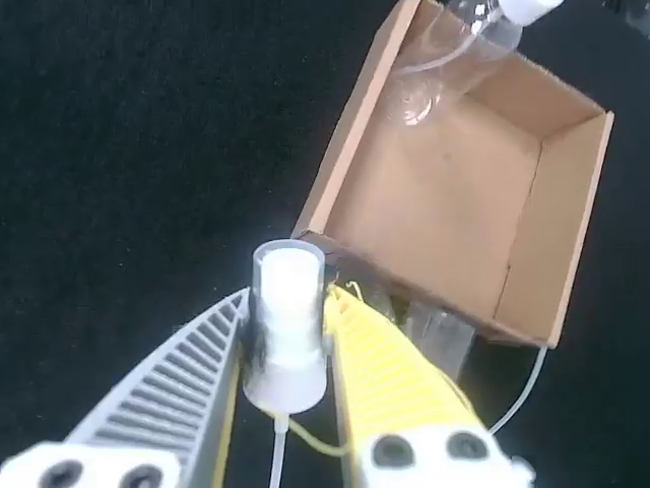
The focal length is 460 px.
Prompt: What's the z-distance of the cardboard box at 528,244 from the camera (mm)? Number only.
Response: 315

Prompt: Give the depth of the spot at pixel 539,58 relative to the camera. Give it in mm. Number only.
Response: 362

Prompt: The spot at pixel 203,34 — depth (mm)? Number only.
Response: 290

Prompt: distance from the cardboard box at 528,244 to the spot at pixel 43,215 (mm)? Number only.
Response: 299

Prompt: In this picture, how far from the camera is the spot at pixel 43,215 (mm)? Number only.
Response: 248

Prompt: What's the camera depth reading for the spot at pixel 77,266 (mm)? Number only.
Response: 248

